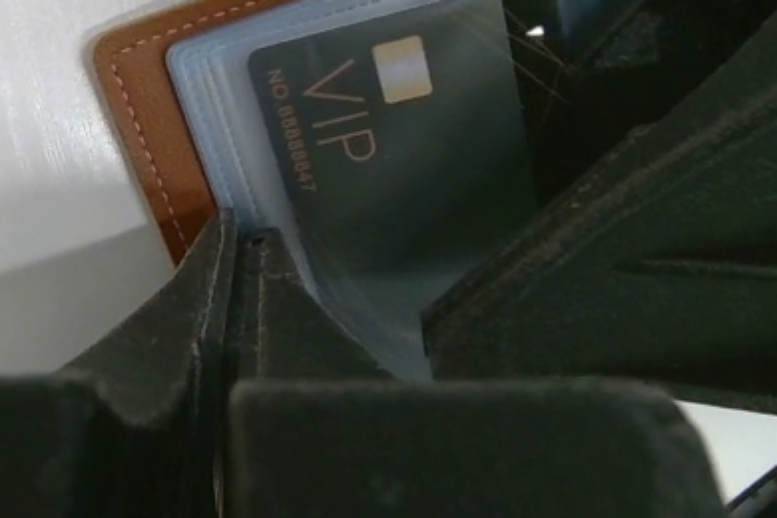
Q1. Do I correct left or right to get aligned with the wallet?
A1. Going by the photo, right.

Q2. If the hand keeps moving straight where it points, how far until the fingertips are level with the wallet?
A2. About 1.8 centimeters.

